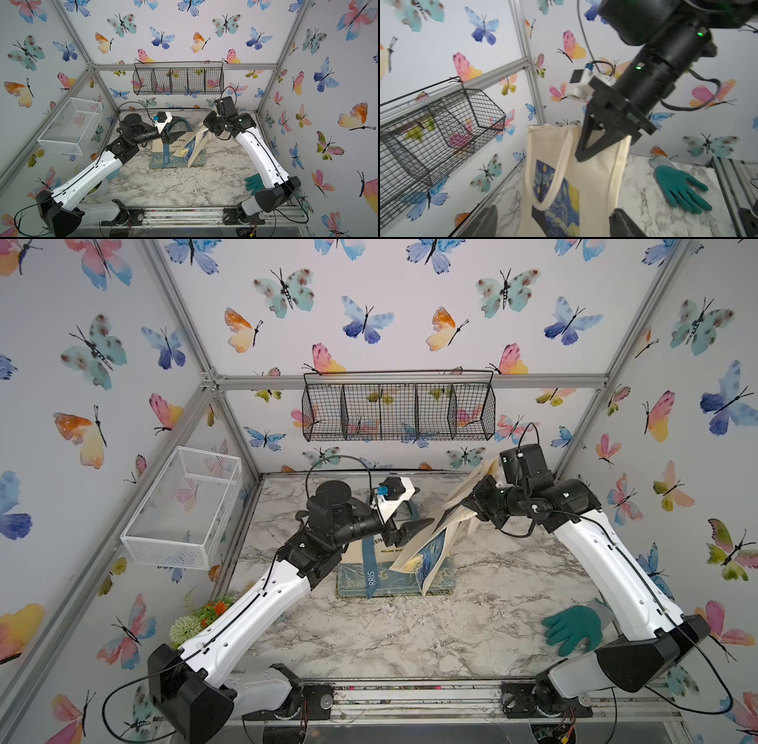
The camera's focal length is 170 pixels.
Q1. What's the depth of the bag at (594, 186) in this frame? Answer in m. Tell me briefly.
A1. 0.239 m, roughly.

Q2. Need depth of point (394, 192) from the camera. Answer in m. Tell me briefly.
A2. Looks like 0.380 m.

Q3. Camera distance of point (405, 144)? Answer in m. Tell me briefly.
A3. Maybe 0.386 m.

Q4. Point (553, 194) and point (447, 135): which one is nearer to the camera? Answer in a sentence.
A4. That would be point (553, 194).

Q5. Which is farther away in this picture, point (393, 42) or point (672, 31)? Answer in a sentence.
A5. Point (393, 42) is further away.

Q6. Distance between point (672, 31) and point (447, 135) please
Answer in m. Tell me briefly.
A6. Around 0.569 m.

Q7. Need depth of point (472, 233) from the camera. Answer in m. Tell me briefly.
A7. Roughly 0.067 m from the viewpoint.

